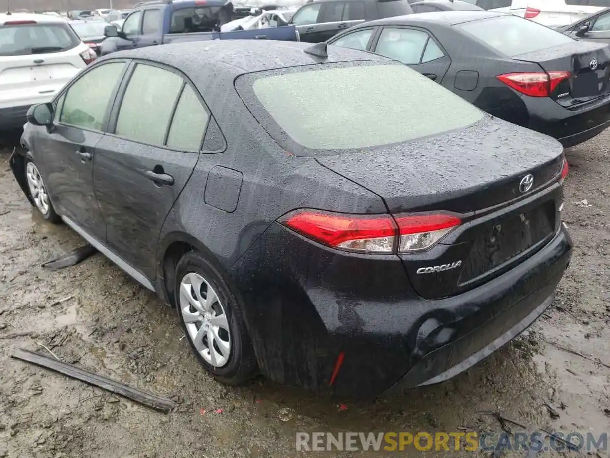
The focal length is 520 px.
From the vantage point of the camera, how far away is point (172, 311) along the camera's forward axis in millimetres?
3386

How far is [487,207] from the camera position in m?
2.02

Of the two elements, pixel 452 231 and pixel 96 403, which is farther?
pixel 96 403

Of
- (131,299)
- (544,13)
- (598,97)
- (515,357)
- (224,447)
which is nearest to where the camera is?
(224,447)

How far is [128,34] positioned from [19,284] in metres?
8.11

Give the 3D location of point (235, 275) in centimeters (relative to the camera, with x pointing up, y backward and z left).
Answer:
(-20, -225, 30)

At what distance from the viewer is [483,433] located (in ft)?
7.73

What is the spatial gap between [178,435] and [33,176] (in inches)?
131

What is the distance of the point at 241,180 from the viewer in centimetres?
224

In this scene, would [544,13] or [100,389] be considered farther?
[544,13]

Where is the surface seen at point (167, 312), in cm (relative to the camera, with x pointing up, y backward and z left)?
(-54, -337, 90)

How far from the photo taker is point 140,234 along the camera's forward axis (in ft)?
9.74

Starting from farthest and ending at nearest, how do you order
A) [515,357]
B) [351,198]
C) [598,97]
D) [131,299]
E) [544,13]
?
[544,13], [598,97], [131,299], [515,357], [351,198]

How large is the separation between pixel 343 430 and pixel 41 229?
358cm

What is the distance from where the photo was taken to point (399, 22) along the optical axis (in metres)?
5.75

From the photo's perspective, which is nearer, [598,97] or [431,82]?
[431,82]

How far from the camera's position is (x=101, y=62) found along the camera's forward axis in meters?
3.54

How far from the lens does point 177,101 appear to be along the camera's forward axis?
274 cm

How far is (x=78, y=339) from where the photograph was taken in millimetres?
3125

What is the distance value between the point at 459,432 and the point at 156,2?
10084 millimetres

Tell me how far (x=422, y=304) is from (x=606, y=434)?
3.77 ft

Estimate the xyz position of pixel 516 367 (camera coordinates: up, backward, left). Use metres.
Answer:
(-0.74, -2.76, -1.13)

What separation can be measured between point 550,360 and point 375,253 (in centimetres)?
152
